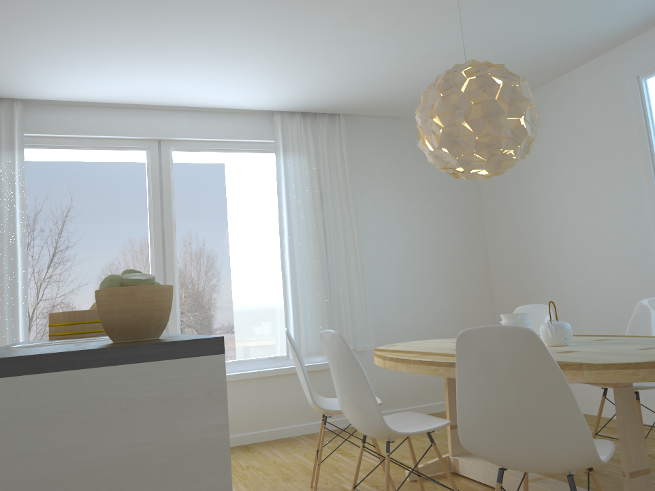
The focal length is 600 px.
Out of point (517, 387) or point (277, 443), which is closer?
point (517, 387)

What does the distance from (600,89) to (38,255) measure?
174 inches

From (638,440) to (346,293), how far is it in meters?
2.93

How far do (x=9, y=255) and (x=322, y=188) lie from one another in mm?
2488

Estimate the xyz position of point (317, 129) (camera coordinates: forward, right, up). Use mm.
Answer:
(5318, -88, 1031)

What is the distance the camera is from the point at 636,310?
356 centimetres

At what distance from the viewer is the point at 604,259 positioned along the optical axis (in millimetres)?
4601

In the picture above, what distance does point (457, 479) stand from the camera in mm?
3420

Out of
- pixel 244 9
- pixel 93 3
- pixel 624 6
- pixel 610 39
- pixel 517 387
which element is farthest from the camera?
pixel 610 39

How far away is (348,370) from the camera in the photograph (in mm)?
2524

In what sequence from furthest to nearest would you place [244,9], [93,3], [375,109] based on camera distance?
[375,109]
[244,9]
[93,3]

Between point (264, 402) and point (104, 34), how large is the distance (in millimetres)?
2972

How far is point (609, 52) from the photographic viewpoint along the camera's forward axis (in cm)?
444

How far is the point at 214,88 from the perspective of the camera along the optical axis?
4.50 meters

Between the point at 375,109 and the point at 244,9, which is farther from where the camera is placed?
the point at 375,109

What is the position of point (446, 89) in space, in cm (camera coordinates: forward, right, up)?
(299, 60, 78)

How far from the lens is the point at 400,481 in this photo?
348 centimetres

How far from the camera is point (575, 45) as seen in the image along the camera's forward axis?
427cm

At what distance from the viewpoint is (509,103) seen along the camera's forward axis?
9.51ft

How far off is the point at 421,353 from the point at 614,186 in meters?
2.37

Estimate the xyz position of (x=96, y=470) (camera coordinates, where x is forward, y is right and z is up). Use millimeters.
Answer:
(1271, -479, -466)

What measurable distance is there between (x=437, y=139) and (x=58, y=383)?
7.46 ft

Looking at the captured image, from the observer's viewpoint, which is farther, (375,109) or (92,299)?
(375,109)
